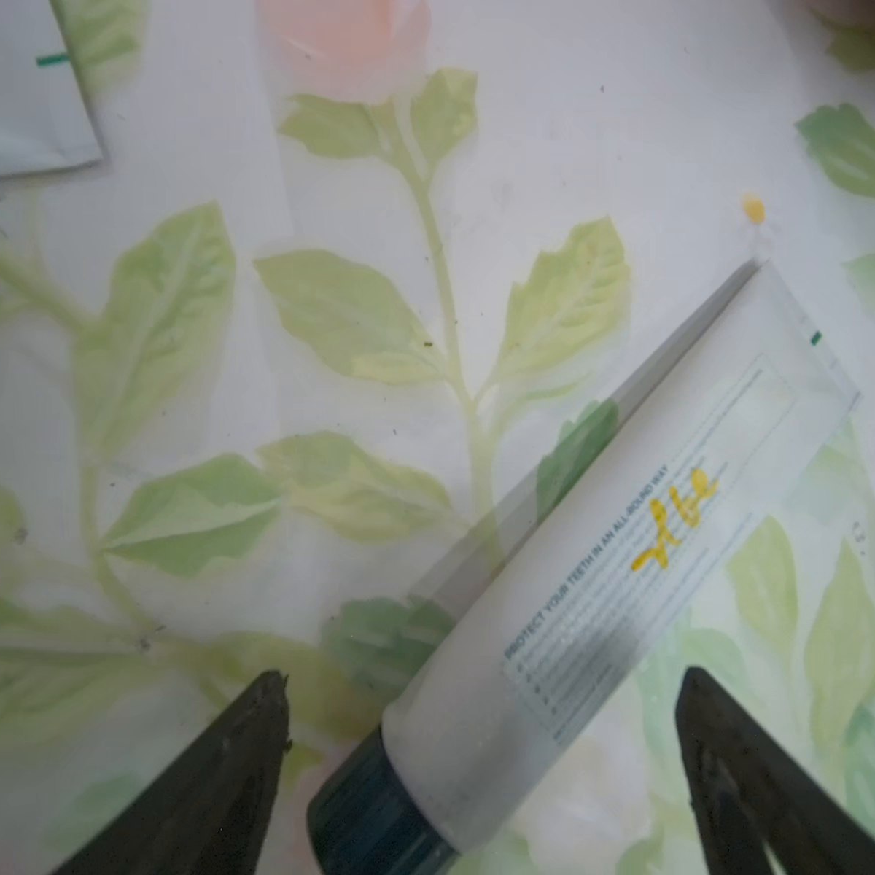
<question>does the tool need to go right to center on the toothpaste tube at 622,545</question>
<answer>Yes.</answer>
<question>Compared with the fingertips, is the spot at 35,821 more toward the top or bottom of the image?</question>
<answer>Bottom.</answer>
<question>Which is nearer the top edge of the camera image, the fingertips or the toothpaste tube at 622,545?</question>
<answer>The toothpaste tube at 622,545.</answer>
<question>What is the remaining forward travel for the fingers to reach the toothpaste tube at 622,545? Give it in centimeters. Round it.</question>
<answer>3</answer>
